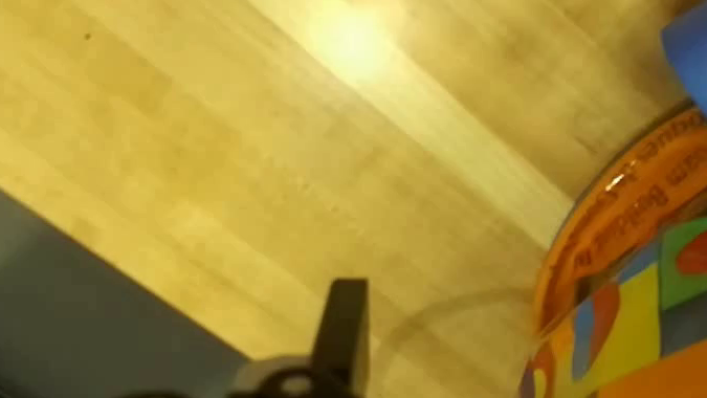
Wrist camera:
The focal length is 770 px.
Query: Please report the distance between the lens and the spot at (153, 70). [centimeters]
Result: 32.8
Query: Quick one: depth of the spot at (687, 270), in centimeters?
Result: 21.5
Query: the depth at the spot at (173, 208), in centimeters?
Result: 37.1
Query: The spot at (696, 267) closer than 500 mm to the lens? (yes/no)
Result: Yes
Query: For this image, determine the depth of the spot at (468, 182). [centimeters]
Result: 31.5
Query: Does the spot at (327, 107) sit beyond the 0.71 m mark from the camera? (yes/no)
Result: No
